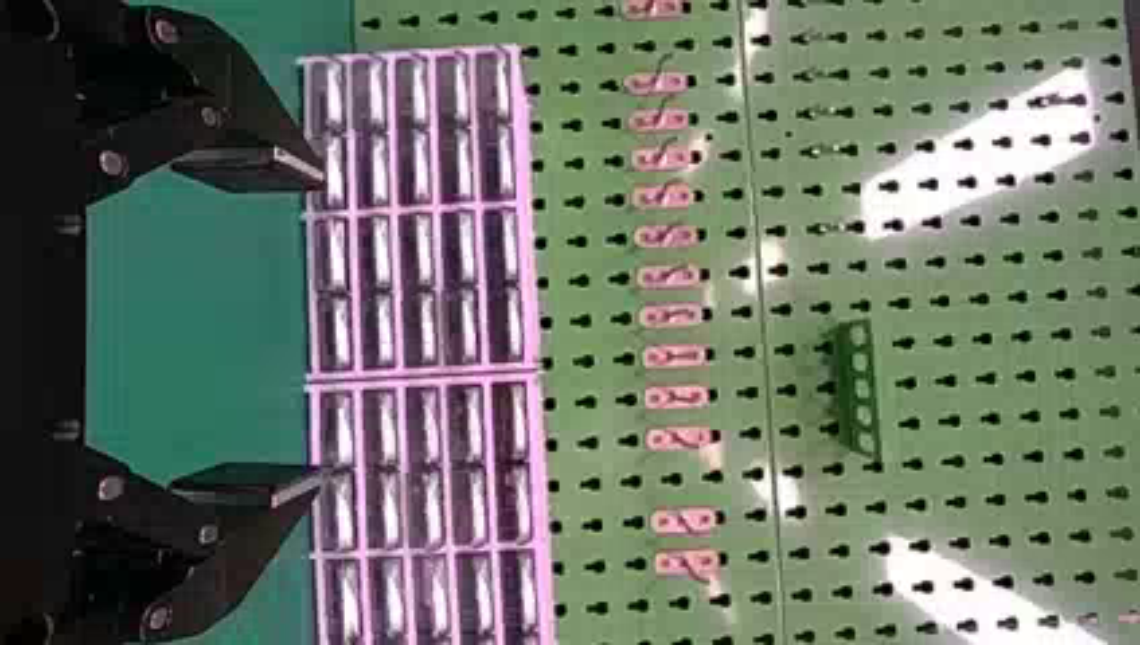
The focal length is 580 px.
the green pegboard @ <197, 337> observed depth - 40.4 centimetres
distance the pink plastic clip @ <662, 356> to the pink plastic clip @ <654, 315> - 5.1 centimetres
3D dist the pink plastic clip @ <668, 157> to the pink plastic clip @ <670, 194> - 4.8 centimetres
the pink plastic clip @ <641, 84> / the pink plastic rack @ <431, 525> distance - 57.4 centimetres
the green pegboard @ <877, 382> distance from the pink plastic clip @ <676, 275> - 25.8 centimetres
